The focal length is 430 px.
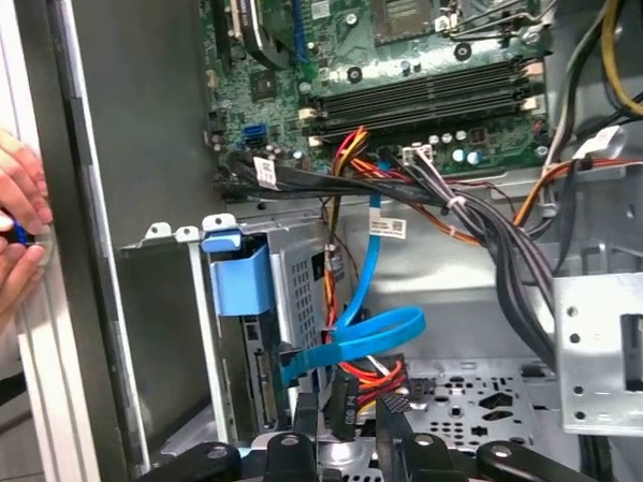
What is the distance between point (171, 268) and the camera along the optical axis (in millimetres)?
267

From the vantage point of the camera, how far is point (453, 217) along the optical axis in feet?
1.01

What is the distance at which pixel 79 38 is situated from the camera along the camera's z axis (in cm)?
20.1

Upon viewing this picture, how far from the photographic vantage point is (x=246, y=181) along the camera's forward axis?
0.28m

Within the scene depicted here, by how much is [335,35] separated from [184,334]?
0.23m

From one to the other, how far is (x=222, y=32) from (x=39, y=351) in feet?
1.27

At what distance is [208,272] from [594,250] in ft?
0.62

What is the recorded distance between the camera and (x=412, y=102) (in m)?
0.29

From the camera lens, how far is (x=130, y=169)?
23.2cm

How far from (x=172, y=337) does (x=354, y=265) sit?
13.4cm

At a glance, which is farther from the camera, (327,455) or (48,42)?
(327,455)

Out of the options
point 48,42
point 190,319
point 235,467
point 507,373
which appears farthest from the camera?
point 507,373

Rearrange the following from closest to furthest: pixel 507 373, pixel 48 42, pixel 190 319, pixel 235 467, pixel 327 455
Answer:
1. pixel 235 467
2. pixel 48 42
3. pixel 327 455
4. pixel 190 319
5. pixel 507 373

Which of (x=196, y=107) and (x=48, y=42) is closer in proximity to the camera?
(x=48, y=42)

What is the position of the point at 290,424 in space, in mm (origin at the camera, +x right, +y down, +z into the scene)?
(-15, 91, 208)

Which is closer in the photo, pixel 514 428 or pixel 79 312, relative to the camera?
pixel 79 312

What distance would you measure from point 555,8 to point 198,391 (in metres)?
0.34

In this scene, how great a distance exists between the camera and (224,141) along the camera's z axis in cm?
34.4

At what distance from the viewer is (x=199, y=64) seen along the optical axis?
0.34m

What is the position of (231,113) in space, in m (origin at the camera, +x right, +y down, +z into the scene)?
(-0.072, -0.102, 0.341)

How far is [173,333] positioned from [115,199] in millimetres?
90

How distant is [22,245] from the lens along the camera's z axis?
40.5 centimetres

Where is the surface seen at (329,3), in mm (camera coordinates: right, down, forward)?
(5, -172, 310)
